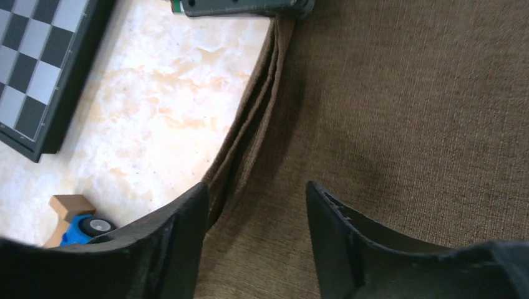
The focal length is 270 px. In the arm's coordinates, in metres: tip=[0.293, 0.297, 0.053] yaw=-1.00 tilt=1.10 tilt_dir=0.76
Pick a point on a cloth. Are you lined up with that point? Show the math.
Cloth: at (382, 114)
Where the gripper would land, going straight down: (275, 191)
Offset right in the image ≈ 0.069 m
Offset up in the image ≈ 0.045 m
Image right, in the arm's axes = (cos(yaw), sin(yaw)) = (cos(-1.00), sin(-1.00)) = (0.540, -0.841)
Image up, in the arm's axes = (-sin(yaw), cos(yaw)) = (0.841, 0.540)
Move = offset right * image right + offset up * image up = 0.069 * (0.540, -0.841) + 0.045 * (0.841, 0.540) = (0.075, -0.034) m
New position = tip + move = (0.293, 0.297) + (0.075, -0.034) = (0.368, 0.263) m
Length of the move = sqrt(0.075^2 + (-0.034)^2) = 0.082 m
Lined up (within 0.02 m)? 0.082 >= 0.02, so no
